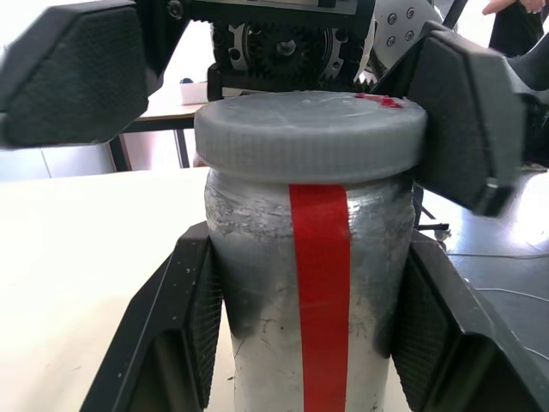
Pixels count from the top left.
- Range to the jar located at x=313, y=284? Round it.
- 6 cm
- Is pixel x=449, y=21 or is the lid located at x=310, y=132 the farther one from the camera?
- pixel x=449, y=21
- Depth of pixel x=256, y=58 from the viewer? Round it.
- 12 cm
